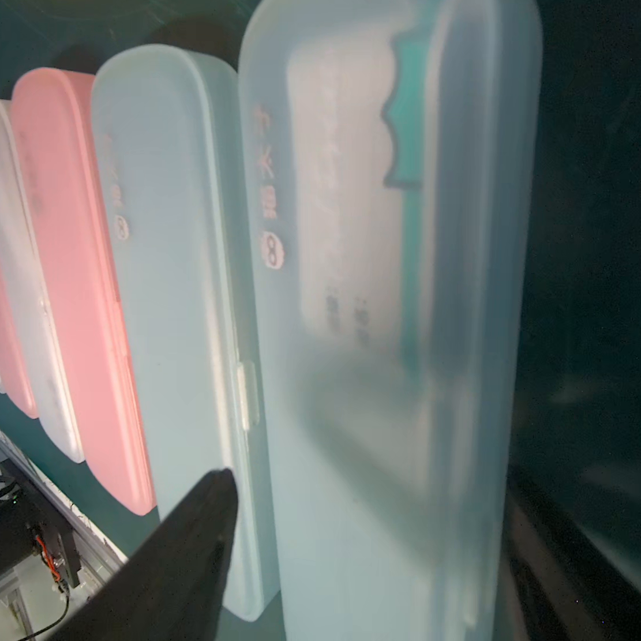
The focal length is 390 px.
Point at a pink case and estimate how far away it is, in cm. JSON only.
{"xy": [50, 101], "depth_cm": 16.6}
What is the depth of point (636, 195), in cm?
7.4
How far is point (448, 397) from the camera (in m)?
0.077
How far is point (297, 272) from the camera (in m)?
0.094
